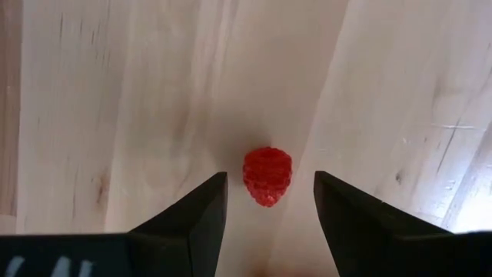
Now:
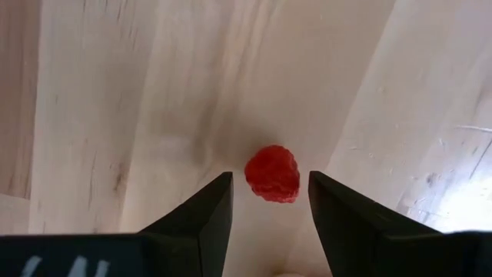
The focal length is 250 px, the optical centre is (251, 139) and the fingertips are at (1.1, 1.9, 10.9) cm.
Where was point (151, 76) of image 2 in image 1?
[126, 92]
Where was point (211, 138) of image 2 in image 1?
[186, 146]
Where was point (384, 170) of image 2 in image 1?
[353, 169]
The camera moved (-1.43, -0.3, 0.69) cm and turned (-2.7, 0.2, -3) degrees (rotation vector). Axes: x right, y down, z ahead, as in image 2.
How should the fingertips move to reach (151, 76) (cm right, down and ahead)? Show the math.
In image 1: (126, 92)
Lens distortion: small
Corrected for the turn = (126, 92) rotated by (2.7, -0.2, 3) degrees = (127, 73)
Disparity in x = 127 - 151 = -24 px
Pixels from centre = 127 - 251 = -124 px
Depth = (focal length * move right - pixels from centre * move ahead) / disparity = (250 * (-1.43) - (-124) * 0.69) / (-24) = (-357.5 - (-85.56)) / (-24) = -271.94 / (-24) = 11.3 cm
Right of the camera = (x - centre x) * depth / focal length = (151 - 251) * 11.3 / 250 = -4.5 cm
Down from the camera = (y - centre y) * depth / focal length = (76 - 139) * 11.3 / 250 = -2.8 cm
From the fingertips = (right, down, depth) - fingertips = (-4.5, -2.8, 11.3) - (1.1, 1.9, 10.9) = (-5.6, -4.7, 0.4) cm
Would closing now pinch that exact spot? no
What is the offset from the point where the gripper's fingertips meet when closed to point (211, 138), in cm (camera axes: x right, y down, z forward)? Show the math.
In image 1: (186, 146)
Lens distortion: small
Corrected for the turn = (186, 146) rotated by (2.7, -0.2, 3) degrees = (185, 131)
Disparity in x = 185 - 211 = -26 px
Pixels from centre = 185 - 251 = -66 px
Depth = (focal length * move right - pixels from centre * move ahead) / disparity = (250 * (-1.43) - (-66) * 0.69) / (-26) = (-357.5 - (-45.54)) / (-26) = -311.96 / (-26) = 12.0 cm
Right of the camera = (x - centre x) * depth / focal length = (211 - 251) * 12.0 / 250 = -1.9 cm
Down from the camera = (y - centre y) * depth / focal length = (138 - 139) * 12.0 / 250 = 0.0 cm
From the fingertips = (right, down, depth) - fingertips = (-1.9, 0.0, 12.0) - (1.1, 1.9, 10.9) = (-3.0, -1.9, 1.1) cm
Would closing now pinch that exact spot? no
